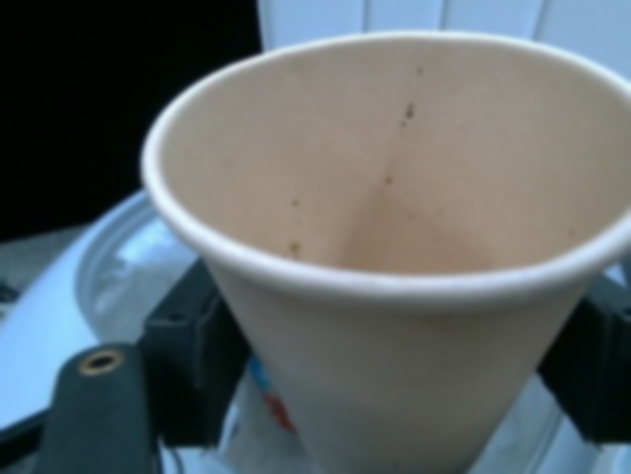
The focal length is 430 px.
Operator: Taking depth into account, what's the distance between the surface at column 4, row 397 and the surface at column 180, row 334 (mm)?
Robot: 91 millimeters
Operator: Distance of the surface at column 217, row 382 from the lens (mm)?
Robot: 78 millimeters
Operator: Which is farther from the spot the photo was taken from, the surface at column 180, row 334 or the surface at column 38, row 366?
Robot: the surface at column 38, row 366
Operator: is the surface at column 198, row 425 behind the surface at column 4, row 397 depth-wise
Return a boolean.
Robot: false
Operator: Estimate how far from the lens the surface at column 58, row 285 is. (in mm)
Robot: 151 millimeters
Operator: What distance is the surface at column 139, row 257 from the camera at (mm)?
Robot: 182 millimeters
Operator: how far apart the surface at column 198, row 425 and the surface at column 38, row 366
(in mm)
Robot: 83 millimeters
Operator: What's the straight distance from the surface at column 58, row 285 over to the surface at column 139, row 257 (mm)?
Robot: 35 millimeters
